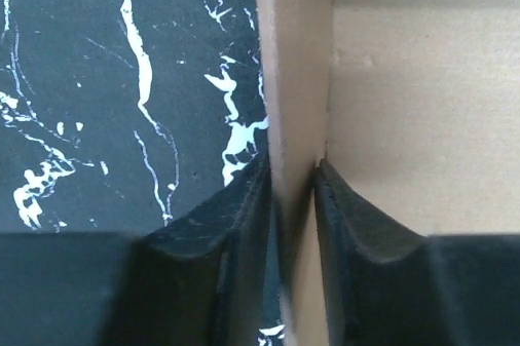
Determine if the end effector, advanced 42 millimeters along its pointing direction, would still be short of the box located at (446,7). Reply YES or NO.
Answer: NO
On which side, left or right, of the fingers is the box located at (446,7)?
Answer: right
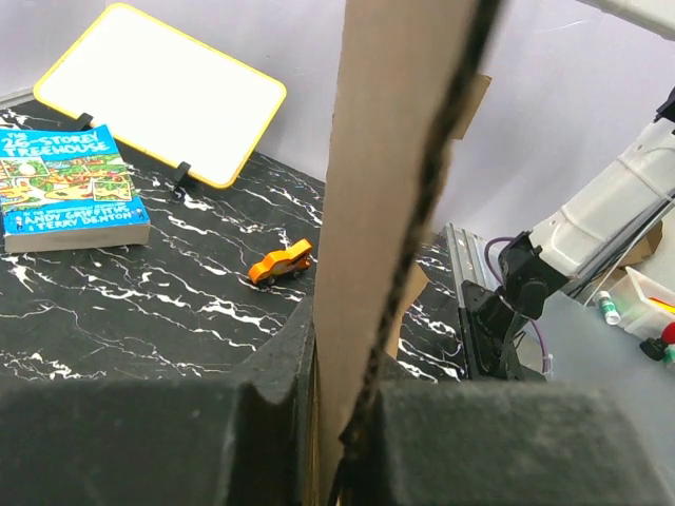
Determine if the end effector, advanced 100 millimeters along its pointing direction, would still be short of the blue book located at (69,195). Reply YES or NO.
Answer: YES
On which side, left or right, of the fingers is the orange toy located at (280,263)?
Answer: left
